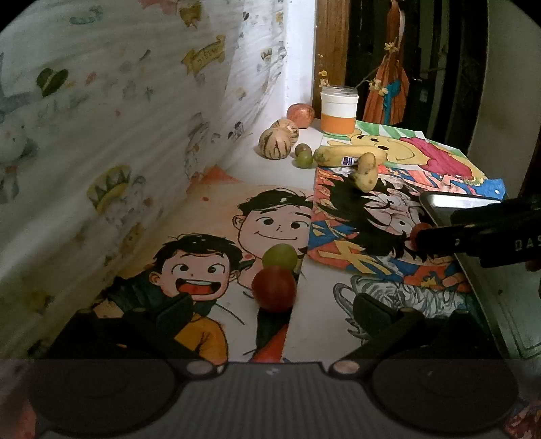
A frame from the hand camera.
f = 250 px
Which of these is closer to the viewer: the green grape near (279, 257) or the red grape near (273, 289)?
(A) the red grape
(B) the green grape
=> A
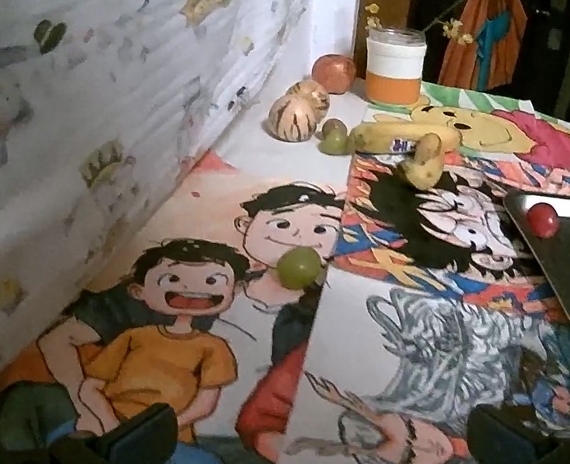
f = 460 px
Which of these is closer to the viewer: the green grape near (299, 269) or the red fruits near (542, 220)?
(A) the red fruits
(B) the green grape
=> B
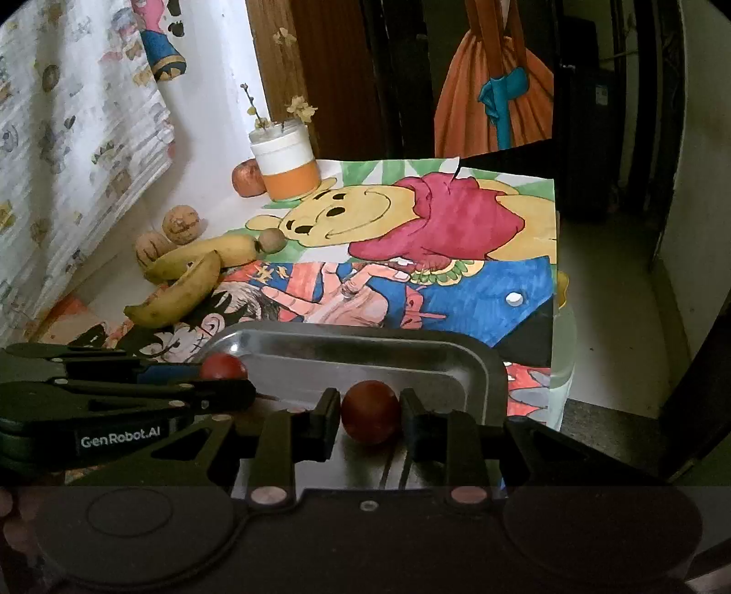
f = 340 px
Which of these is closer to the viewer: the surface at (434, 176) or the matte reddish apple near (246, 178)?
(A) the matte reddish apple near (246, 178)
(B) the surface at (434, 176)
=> B
